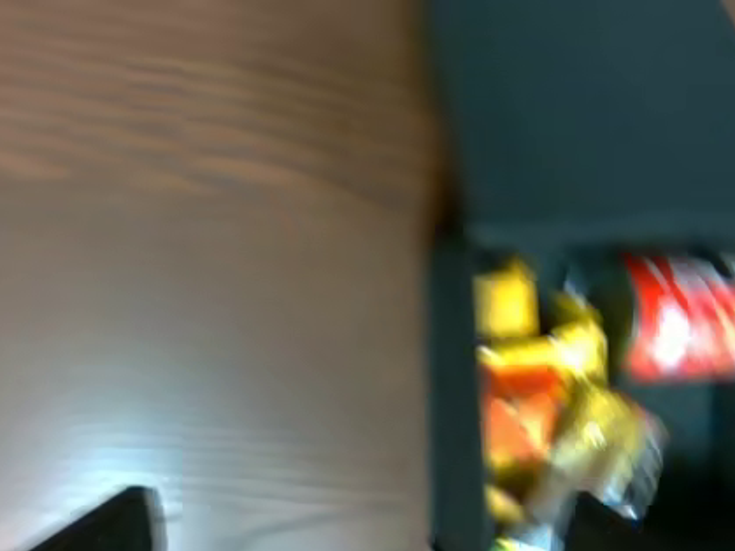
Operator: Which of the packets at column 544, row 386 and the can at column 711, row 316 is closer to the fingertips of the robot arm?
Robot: The packets
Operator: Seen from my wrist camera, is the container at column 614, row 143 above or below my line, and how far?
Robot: Up: 2.5cm
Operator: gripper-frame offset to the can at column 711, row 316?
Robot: Right: 18.6cm, down: 5.8cm, forward: 19.5cm
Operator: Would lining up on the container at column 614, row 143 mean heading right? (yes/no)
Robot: Yes
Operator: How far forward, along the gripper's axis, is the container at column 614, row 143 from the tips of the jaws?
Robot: Roughly 22.4cm
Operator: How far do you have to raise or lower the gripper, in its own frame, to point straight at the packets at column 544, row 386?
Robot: Down: 9.7cm
